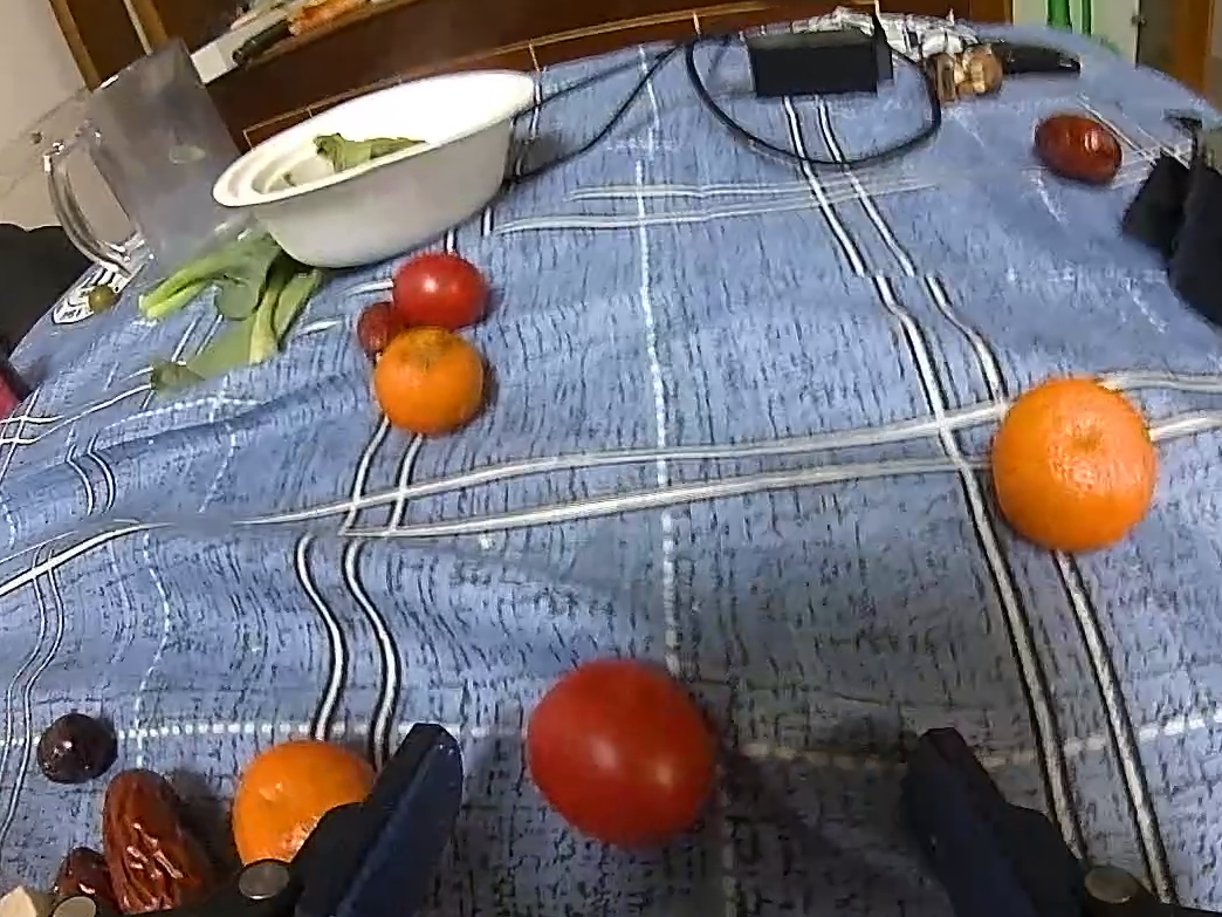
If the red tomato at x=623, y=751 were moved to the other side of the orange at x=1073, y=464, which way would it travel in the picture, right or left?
Right.
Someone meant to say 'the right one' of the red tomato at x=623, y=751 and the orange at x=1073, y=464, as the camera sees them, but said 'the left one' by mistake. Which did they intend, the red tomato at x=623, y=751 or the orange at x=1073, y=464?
The orange.
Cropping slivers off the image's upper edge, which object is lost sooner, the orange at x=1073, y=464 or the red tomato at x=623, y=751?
The orange.
